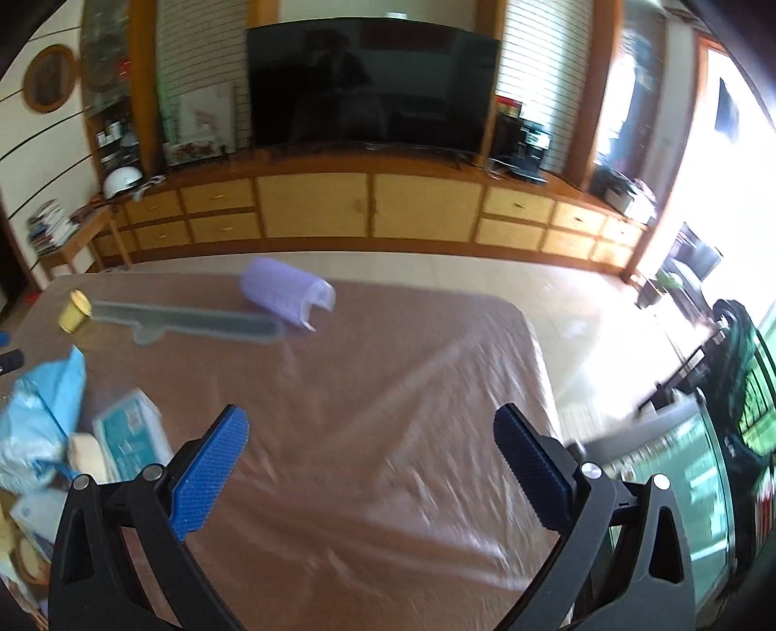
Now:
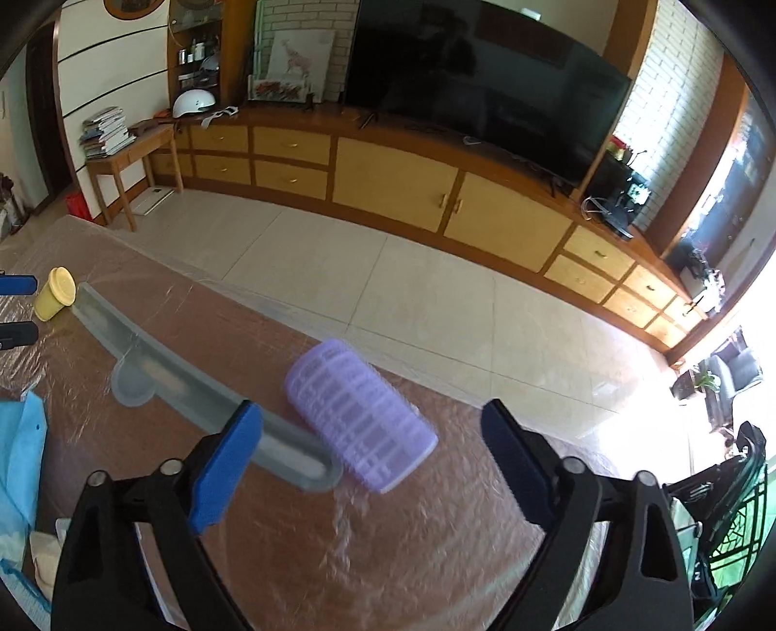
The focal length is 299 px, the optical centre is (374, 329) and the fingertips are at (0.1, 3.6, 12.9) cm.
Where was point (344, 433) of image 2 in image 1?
[278, 295]
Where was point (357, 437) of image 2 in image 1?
[285, 293]
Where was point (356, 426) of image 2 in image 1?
[281, 290]
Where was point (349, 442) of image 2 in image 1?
[282, 299]
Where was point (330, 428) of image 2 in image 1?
[269, 296]
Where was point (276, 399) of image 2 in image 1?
[239, 302]
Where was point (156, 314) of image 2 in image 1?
[154, 294]
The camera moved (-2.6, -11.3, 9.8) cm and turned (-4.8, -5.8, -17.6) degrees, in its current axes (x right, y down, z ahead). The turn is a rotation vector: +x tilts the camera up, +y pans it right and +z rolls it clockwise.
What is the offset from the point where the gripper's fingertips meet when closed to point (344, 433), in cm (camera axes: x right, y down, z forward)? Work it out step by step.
In image 1: (278, 295)
Lens distortion: small
Without the rotation = (278, 295) rotated by (4.8, 5.8, 17.6) degrees = (327, 248)
Parallax in y = 248 − 433 = -185 px
Pixels from centre = 248 − 329 = -81 px
Depth = (focal length × move down − pixels from centre × move ahead) ÷ parallax = (299 × (-11.3) − (-81) × 9.8) ÷ (-185) = (-3378.7 − (-793.8)) ÷ (-185) = -2584.9 ÷ (-185) = 14.0 cm
Right of the camera ≈ -1.4 cm
Down from the camera ≈ 5.1 cm
From the fingertips = (right, down, depth) − fingertips = (-1.4, 5.1, 14.0) − (0.1, 3.6, 12.9) = (-1.5, 1.5, 1.1) cm
Is that point where the fingertips would close? maybe
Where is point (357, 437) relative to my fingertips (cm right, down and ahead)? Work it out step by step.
In image 1: (285, 293)
Lens distortion: small
Without the rotation = (285, 293) rotated by (4.8, 5.8, 17.6) degrees = (334, 248)
Parallax in y = 248 − 437 = -189 px
Pixels from centre = 248 − 329 = -81 px
Depth = (focal length × move down − pixels from centre × move ahead) ÷ parallax = (299 × (-11.3) − (-81) × 9.8) ÷ (-189) = (-3378.7 − (-793.8)) ÷ (-189) = -2584.9 ÷ (-189) = 13.7 cm
Right of the camera ≈ -0.8 cm
Down from the camera ≈ 5.2 cm
From the fingertips = (right, down, depth) − fingertips = (-0.8, 5.2, 13.7) − (0.1, 3.6, 12.9) = (-0.9, 1.6, 0.8) cm
Is that point where the fingertips would close? maybe
